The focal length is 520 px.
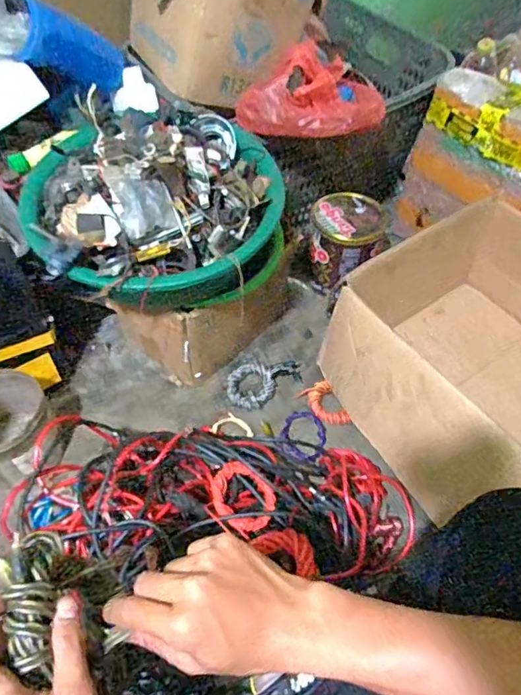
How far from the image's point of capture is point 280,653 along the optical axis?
31.5 centimetres

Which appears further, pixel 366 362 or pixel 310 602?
pixel 366 362

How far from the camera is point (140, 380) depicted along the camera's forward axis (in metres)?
0.947

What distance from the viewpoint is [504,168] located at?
0.949 metres

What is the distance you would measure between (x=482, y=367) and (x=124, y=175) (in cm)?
68.6

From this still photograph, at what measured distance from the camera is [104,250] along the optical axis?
25.46 inches

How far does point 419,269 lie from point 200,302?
0.496m

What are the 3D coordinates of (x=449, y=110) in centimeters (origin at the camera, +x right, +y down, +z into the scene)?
(35.0, -43.9, 98.1)

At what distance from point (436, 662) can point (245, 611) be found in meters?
0.120

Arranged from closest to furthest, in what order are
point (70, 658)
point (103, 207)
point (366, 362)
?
point (70, 658)
point (103, 207)
point (366, 362)

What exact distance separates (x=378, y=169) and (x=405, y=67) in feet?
0.837

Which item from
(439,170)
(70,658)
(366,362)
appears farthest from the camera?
(439,170)

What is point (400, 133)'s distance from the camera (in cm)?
105.6

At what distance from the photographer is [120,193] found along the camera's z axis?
65.2cm

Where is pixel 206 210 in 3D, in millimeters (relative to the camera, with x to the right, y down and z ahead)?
(-71, -180, 692)

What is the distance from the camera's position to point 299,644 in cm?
31.8

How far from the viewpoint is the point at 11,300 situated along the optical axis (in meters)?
0.790

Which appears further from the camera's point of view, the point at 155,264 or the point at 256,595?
the point at 155,264

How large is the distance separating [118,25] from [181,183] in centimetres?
57.1

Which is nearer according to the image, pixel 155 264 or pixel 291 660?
pixel 291 660

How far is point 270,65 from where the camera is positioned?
86.3 centimetres

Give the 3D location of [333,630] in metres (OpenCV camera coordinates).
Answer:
(0.047, 0.180, 0.323)

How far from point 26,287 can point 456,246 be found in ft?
2.494
